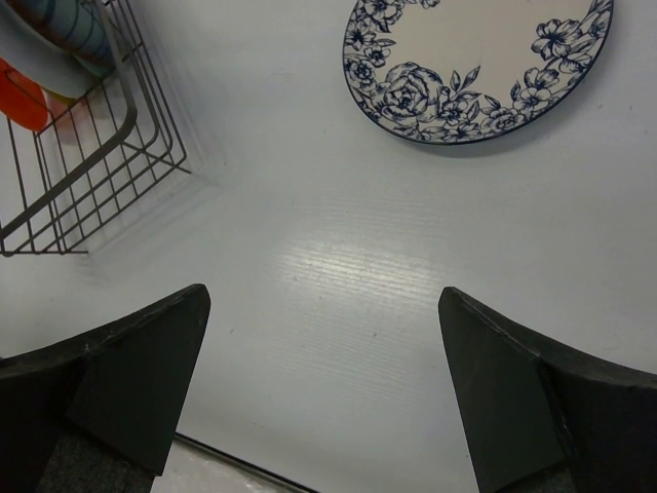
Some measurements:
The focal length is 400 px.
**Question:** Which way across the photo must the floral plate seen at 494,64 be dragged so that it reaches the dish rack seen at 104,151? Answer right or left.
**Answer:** left

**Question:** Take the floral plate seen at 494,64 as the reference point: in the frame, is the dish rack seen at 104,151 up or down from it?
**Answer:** down

